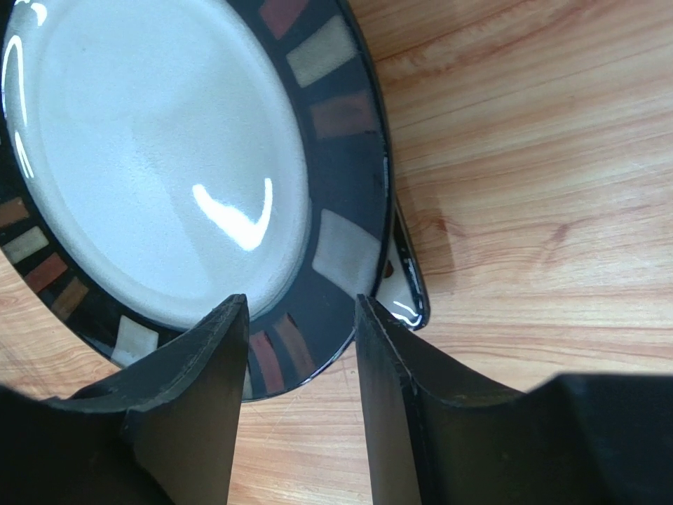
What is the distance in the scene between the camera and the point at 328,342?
0.559 feet

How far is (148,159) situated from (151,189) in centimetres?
1.3

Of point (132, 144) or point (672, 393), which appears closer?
point (672, 393)

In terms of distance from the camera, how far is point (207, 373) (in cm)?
8.4

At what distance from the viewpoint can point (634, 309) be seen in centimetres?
16.4

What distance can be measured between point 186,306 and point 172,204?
0.171ft

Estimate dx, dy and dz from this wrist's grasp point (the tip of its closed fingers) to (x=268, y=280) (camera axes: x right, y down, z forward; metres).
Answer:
(-0.016, -0.005, 0.038)

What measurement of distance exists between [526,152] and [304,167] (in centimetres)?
7.4

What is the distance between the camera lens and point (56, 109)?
0.647 feet

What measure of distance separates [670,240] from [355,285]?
3.96 inches

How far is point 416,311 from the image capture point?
175mm

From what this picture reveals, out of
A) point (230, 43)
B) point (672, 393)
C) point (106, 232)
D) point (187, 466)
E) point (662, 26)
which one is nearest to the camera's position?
point (672, 393)

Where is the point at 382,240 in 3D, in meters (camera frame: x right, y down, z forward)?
(0.014, -0.004, 0.143)

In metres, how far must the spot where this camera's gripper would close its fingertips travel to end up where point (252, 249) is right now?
0.048

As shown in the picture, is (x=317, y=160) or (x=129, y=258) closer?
(x=317, y=160)

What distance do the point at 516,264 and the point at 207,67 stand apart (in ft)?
0.444

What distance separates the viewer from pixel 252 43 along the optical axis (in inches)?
5.85

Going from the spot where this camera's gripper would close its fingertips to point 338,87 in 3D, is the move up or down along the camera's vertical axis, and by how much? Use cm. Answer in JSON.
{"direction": "up", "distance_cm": 6.4}

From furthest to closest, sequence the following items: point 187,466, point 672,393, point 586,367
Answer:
point 586,367 > point 187,466 > point 672,393

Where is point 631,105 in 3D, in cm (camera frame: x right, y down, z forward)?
(8.6, -4.3, 13.9)

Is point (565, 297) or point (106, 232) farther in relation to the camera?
point (106, 232)

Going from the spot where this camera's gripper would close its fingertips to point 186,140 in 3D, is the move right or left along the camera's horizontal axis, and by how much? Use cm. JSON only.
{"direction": "left", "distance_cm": 4.9}

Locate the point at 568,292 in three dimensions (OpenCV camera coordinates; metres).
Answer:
(0.084, 0.014, 0.170)

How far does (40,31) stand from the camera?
7.29 inches

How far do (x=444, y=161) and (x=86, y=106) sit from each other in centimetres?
15.6

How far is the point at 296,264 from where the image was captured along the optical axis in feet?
0.572

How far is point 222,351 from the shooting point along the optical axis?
98 mm
